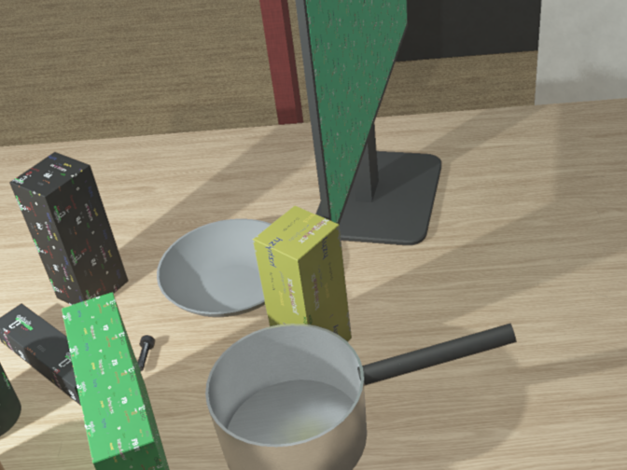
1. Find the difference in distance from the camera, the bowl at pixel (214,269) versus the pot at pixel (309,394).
192 millimeters.
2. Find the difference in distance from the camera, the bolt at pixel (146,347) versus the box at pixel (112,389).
243 millimeters.
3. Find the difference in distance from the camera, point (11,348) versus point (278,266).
168 millimeters.
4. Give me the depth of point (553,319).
1075 millimeters.
